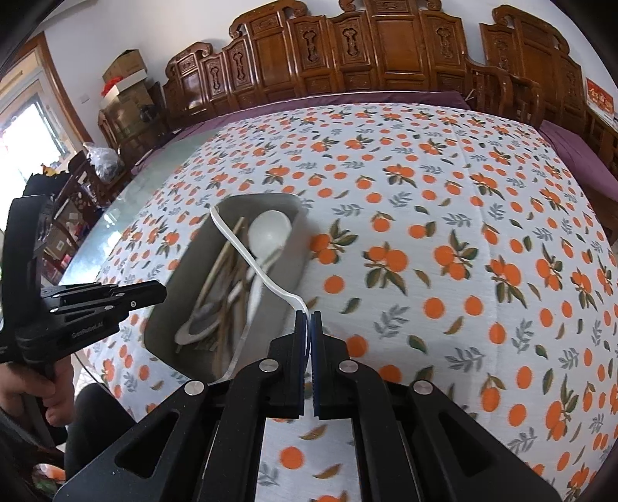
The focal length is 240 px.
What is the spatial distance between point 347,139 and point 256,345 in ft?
1.328

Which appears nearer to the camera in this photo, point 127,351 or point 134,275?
point 127,351

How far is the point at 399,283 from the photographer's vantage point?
22.1cm

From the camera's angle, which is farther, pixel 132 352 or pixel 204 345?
pixel 132 352

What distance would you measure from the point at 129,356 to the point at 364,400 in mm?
333

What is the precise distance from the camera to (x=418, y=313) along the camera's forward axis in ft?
0.647

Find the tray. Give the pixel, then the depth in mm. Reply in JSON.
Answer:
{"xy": [297, 267], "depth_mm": 246}

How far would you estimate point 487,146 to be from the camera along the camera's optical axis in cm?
32.4

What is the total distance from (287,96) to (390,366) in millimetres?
1443

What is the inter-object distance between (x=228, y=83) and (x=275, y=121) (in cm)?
107.5

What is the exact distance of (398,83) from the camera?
2.915ft

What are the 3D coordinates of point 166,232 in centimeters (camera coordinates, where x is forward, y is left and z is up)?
(38.7, 26.4, 5.2)

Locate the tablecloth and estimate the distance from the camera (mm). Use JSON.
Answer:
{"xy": [444, 247], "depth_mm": 229}

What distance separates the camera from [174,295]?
0.232 metres

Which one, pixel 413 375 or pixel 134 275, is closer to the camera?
pixel 413 375

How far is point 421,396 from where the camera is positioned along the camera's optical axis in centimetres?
6.2

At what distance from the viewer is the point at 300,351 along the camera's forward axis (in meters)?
0.094

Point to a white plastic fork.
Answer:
(247, 251)

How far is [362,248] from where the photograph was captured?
0.840ft

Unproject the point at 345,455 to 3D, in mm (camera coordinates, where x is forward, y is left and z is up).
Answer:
(140, -30, -154)
